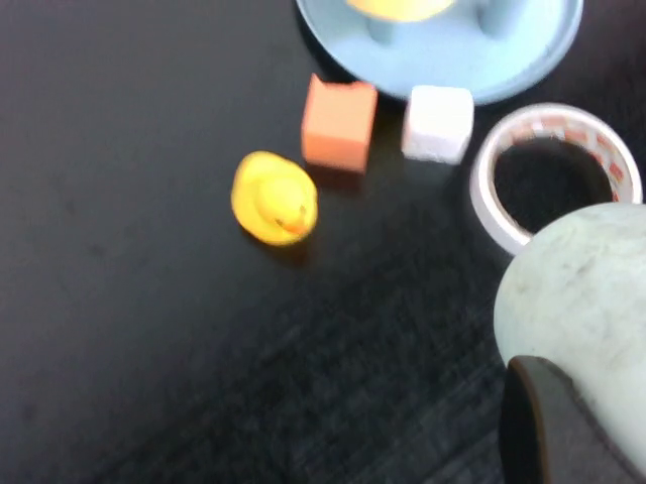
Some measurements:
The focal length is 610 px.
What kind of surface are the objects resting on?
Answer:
A dark, nearly black tabletop
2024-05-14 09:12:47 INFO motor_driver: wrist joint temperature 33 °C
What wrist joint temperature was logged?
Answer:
33 °C
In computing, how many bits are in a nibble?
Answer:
Four bits
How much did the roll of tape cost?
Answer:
I can't tell the tape's price from a photo.
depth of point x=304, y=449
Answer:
30.8 centimetres
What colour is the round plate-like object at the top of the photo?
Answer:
Light blue
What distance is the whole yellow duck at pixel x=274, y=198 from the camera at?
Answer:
32.1 centimetres
